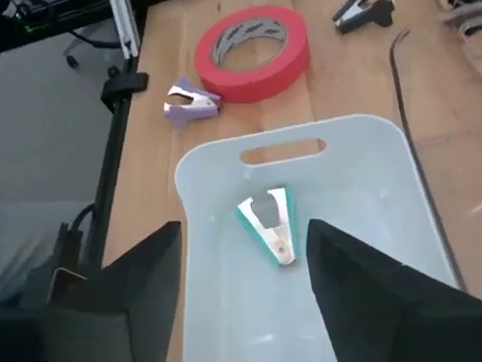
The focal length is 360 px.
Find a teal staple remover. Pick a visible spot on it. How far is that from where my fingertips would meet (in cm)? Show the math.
Where the fingertips would meet: pixel (248, 235), depth ~ 10.9 cm
Teal staple remover: pixel (266, 210), depth ~ 26.4 cm
Ahead = object depth - fingertip depth = 26.4 - 10.9 = 15.5 cm
Right of the fingertips ~ 2.9 cm
Down from the fingertips ~ 0.7 cm
Distance = sqrt(ahead**2 + right**2 + down**2) = sqrt(15.5**2 + 2.9**2 + 0.7**2) = 15.8 cm
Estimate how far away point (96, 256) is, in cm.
31.2
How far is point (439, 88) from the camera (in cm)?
29.7
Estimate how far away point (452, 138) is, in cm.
26.9
